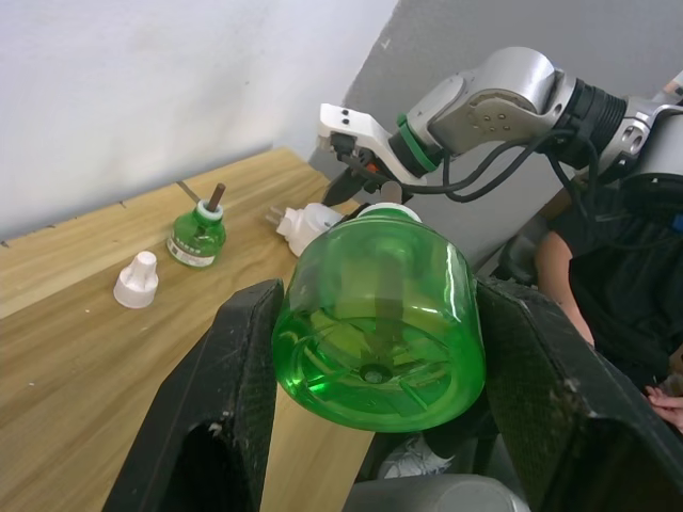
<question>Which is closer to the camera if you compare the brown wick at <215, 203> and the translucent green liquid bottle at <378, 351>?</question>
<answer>It looks like the translucent green liquid bottle is nearer.</answer>
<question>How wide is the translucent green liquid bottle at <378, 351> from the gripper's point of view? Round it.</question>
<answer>My estimate is 4 cm.</answer>
